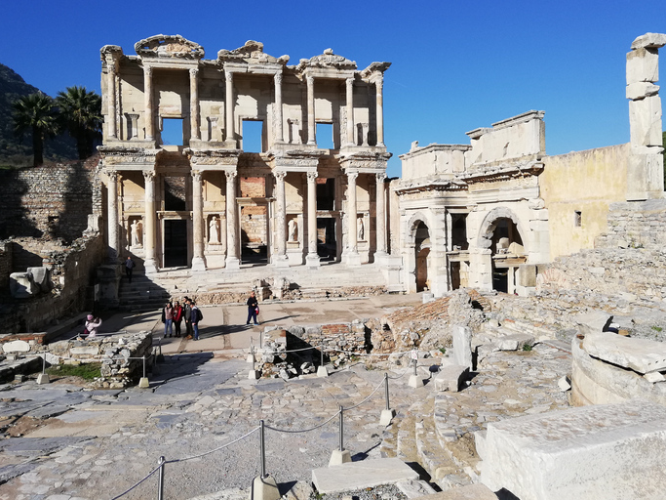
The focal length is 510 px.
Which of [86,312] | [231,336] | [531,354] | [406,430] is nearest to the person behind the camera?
[406,430]

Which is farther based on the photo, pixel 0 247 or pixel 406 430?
pixel 0 247

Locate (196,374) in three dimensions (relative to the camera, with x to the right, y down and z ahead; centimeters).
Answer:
(-313, 285, 1170)

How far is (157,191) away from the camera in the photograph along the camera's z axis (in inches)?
1079

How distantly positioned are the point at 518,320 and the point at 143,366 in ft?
28.5

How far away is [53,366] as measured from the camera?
11.3 meters

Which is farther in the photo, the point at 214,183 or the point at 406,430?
the point at 214,183

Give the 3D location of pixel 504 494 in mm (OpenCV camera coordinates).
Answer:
(1390, 1979, 4117)

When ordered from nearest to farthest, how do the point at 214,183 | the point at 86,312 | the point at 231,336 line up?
the point at 231,336, the point at 86,312, the point at 214,183

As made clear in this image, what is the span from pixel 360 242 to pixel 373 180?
387 cm

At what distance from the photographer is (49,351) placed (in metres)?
11.5

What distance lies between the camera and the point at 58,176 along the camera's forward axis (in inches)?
1381

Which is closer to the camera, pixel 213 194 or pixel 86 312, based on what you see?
pixel 86 312

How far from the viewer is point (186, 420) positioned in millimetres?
8208

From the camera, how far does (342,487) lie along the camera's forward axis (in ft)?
16.2

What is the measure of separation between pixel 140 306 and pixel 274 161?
10.1m

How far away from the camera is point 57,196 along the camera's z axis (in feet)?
113

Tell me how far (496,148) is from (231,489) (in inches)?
603

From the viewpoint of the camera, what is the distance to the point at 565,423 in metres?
4.29

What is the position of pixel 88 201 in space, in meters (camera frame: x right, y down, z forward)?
(-16.73, -3.30, 34.99)

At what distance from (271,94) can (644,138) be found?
2044cm

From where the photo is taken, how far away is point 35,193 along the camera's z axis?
3420 centimetres

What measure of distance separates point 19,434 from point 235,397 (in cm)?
347
